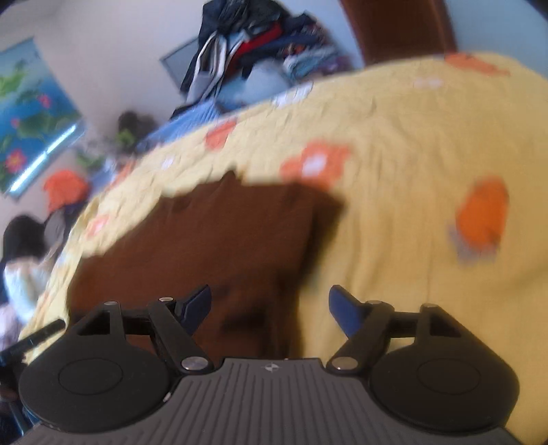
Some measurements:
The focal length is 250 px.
| point 81,248 depth from viewpoint | 0.516 m |
| point 287,21 z distance from camera | 1.413 m |
| point 196,48 observed depth | 1.817 m |
| estimated depth of point 415,262 | 0.162 m |
| distance from point 462,333 to point 81,248 | 0.713 m |
| spatial distance point 234,255 to point 287,21 | 1.952 m |
| which nearer point 462,333 or point 55,225 | point 462,333 |
| depth of point 234,255 | 0.246 m |
